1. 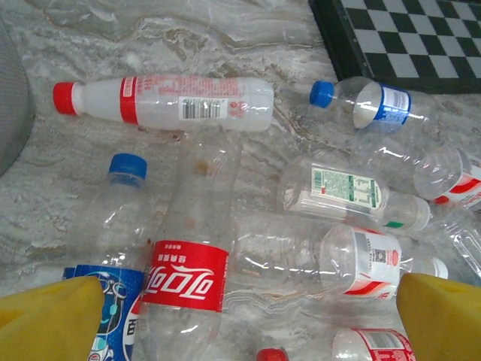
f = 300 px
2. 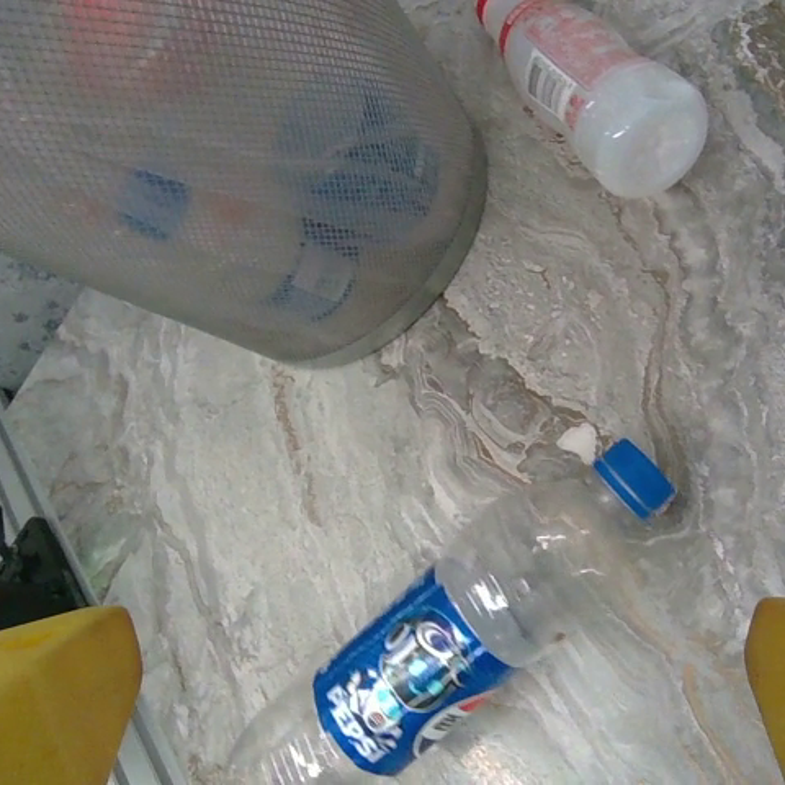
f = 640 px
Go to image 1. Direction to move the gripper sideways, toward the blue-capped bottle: left.
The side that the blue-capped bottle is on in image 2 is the right.
